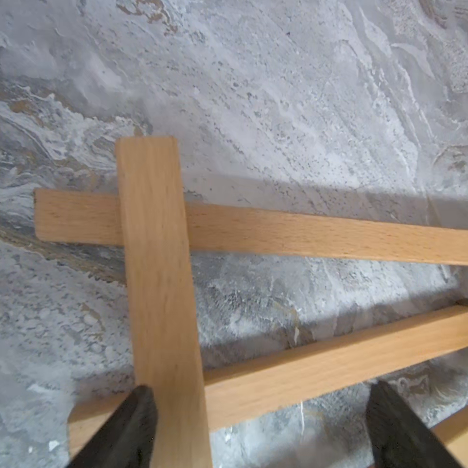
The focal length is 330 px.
In the gripper frame, the easel at (145, 220)'s up/down displacement from the approach line is 4 centimetres up.
In the gripper's forward direction, the gap from the tips to the easel at (145, 220) measures 3 centimetres.
Relative to the gripper, the easel at (145, 220) is on the left.
